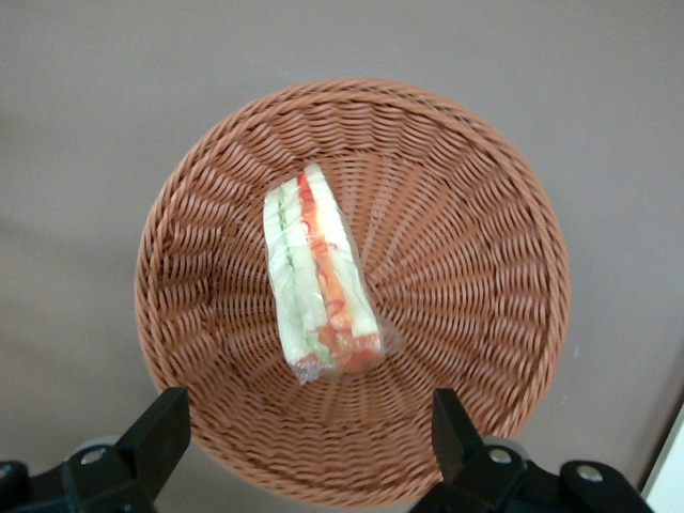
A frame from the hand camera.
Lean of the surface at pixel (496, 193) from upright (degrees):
27
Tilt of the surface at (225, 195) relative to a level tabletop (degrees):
56
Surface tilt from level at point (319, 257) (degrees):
29
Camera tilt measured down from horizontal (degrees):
84
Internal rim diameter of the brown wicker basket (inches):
10.7
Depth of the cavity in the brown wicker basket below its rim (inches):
1.8
